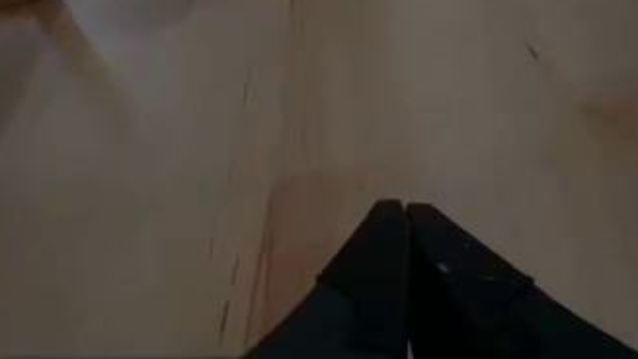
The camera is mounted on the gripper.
Q1. closer to camera: the spot at pixel 385,24 or the spot at pixel 246,295?
A1. the spot at pixel 246,295

Q2. closer to camera: the spot at pixel 279,190 or the spot at pixel 225,67?
A2. the spot at pixel 279,190

Q3. closer to camera: the spot at pixel 488,133 or the spot at pixel 127,80?
A3. the spot at pixel 488,133

Q4. For this image, determine the depth of the spot at pixel 319,322. Use cm.
A4. 6.6 cm

Q5. Compute the norm of the vector from the spot at pixel 385,24 to the spot at pixel 225,67. Use cm.
A5. 6.2 cm

